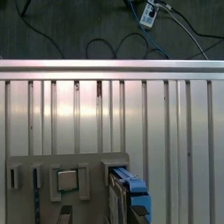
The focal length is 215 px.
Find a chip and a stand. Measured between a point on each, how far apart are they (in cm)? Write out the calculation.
Chip: at (68, 181), depth: about 35.2 cm
Stand: at (24, 164), depth: about 35.8 cm
Offset across the image: about 7.9 cm
Depth offset = 35.8 - 35.2 = 0.6 cm
Distance = sqrt(offset across the image^2 + depth offset^2) = sqrt(7.9^2 + 0.6^2) = 7.9 cm
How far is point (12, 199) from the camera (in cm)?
35.8
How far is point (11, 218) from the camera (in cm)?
35.8
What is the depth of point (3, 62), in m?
0.369
